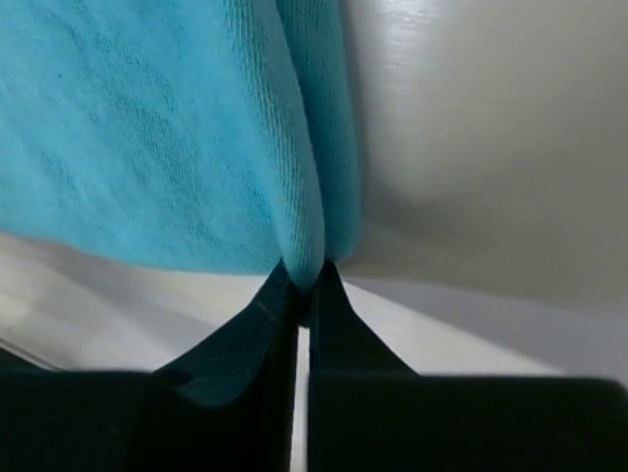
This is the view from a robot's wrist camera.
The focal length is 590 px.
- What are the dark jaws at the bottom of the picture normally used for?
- They are used for grasping and holding things so they can be picked up or moved.
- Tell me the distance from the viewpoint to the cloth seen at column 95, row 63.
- 126 millimetres or so.
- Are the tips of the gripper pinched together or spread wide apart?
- Pinched together
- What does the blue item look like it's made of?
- It looks like a soft, finely ribbed fabric, perhaps microfiber or terry.
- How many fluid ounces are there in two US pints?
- Two US pints equal 32 US fluid ounces.
